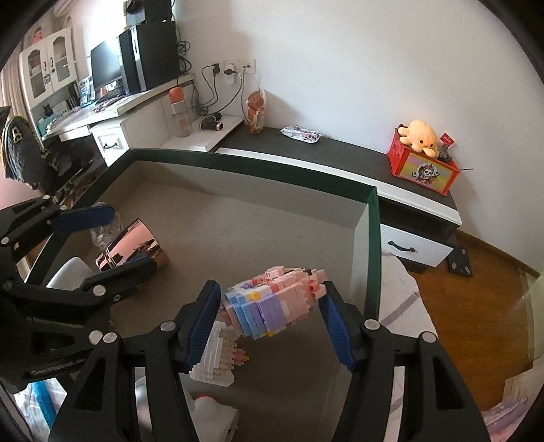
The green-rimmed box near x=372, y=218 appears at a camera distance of 0.148 meters.
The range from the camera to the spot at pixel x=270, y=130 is 1.001 meters.
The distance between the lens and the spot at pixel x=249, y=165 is 0.183 meters.
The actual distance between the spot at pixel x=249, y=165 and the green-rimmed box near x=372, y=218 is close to 0.115 meters.
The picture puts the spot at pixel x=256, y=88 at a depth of 0.884 meters.
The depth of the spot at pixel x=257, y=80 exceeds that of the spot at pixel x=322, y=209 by 0.656 meters.
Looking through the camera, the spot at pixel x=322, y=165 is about 0.807 meters away.
